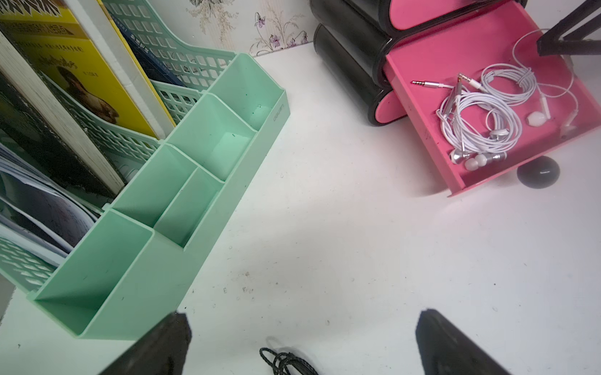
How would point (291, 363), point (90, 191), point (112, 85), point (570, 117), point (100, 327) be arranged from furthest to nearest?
point (90, 191) > point (112, 85) > point (570, 117) > point (291, 363) > point (100, 327)

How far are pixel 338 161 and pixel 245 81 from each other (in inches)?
6.95

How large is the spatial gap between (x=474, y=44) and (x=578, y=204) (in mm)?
198

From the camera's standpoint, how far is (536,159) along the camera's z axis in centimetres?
24.9

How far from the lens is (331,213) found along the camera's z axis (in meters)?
0.292

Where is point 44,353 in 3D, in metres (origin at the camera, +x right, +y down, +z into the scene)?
(-0.266, 0.162, 0.258)

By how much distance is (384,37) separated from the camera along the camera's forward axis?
0.252 meters

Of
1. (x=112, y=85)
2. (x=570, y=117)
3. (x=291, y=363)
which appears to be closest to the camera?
(x=291, y=363)

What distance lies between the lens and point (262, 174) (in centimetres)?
33.5

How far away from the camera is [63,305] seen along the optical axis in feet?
0.681

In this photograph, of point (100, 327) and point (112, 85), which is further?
point (112, 85)

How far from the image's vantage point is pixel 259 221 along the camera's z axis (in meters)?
0.300

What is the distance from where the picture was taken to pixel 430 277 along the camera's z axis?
241 millimetres

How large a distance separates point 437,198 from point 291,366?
8.91 inches

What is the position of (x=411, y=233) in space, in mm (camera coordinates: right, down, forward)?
(121, 47, 265)

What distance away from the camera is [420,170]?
0.301 metres

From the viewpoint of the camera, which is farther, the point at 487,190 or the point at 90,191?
the point at 90,191

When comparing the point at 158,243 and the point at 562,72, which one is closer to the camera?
the point at 158,243

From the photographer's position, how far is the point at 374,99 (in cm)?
30.3

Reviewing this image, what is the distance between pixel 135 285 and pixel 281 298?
0.130m

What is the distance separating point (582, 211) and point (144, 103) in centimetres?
51.2

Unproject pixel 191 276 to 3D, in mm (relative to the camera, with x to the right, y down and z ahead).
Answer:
(-119, 91, 268)

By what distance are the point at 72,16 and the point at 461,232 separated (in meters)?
0.437
